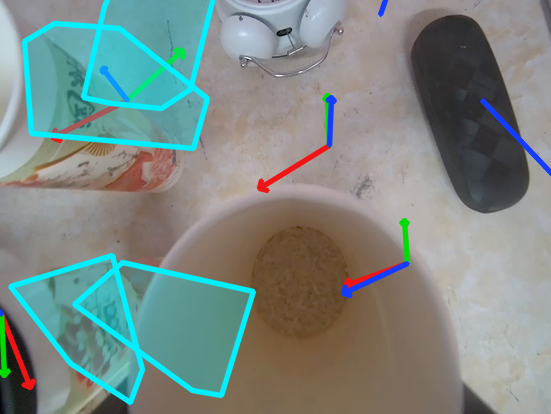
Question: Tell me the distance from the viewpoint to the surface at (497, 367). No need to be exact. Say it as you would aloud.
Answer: Twenty-four centimetres.

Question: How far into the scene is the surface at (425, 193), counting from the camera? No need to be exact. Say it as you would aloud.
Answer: Twenty-five centimetres.

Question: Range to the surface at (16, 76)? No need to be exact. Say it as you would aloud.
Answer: Eleven centimetres.

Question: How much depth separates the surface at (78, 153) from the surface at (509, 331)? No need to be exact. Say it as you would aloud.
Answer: Nine centimetres.

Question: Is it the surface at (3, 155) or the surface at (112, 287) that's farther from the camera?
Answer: The surface at (112, 287).

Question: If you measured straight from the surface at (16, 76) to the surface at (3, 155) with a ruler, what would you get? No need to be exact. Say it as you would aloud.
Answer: Three centimetres.

